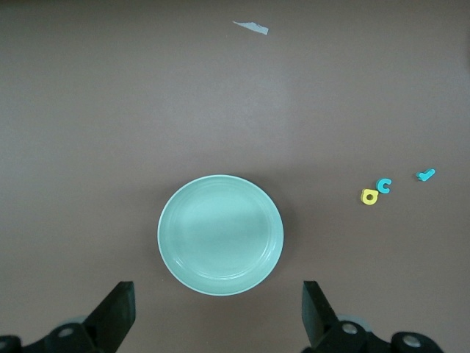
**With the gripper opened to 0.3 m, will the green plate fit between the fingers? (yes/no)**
yes

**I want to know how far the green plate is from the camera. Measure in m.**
0.467 m

